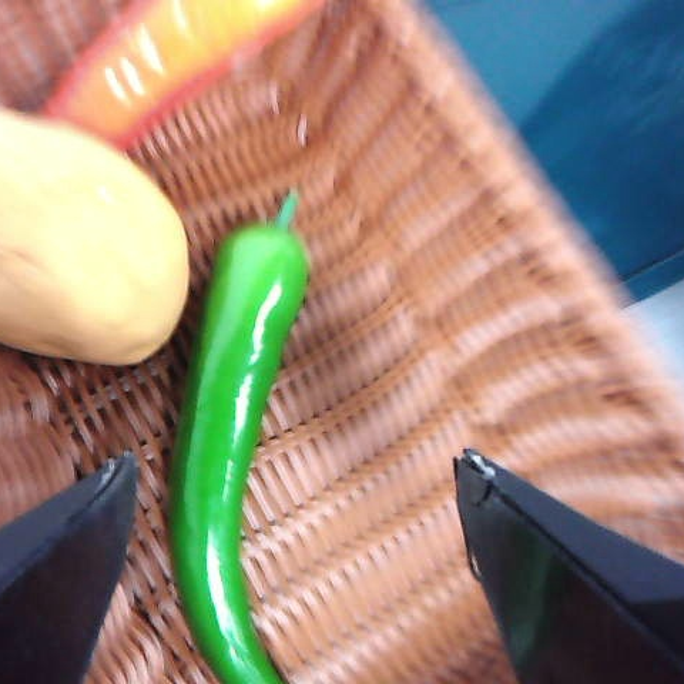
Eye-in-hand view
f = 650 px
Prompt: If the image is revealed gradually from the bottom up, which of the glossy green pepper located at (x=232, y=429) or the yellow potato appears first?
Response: the glossy green pepper

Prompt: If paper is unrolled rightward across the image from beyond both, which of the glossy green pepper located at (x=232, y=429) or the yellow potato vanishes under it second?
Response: the glossy green pepper

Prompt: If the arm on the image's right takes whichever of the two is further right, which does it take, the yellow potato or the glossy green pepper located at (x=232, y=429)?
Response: the glossy green pepper

